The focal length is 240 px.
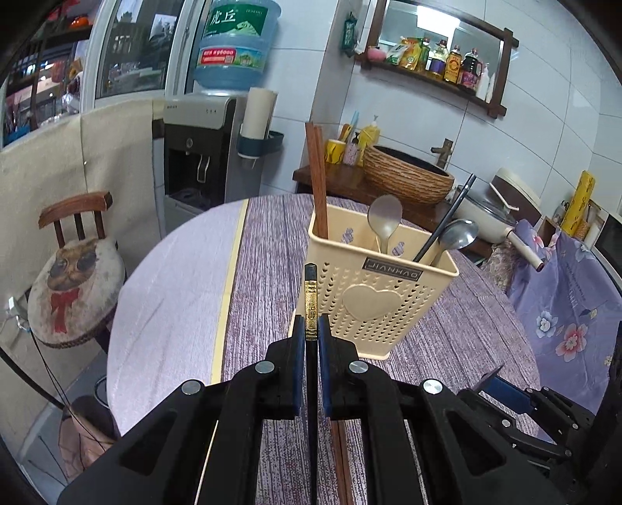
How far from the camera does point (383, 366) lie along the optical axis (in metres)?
0.27

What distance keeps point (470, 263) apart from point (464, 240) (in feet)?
1.44

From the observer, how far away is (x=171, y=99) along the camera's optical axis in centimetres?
58.2

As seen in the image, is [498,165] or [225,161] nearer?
[225,161]

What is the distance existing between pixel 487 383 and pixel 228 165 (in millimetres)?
811

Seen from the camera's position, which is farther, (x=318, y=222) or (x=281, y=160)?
(x=281, y=160)

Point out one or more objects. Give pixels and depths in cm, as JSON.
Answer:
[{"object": "black gold-banded chopstick", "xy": [311, 307], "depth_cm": 12.3}]

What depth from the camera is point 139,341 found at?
0.22m

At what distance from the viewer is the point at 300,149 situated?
0.83m

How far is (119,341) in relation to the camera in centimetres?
20.5

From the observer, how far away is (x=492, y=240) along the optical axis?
0.67 m

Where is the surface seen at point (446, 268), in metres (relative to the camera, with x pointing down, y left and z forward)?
(0.008, -0.131, 0.204)

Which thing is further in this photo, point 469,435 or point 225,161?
point 225,161

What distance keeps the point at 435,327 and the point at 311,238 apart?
0.28m

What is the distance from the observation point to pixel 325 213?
0.22 m

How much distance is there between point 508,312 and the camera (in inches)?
15.96

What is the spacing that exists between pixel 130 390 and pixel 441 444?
0.27 m

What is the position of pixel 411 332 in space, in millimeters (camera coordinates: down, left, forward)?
(107, -148, 322)
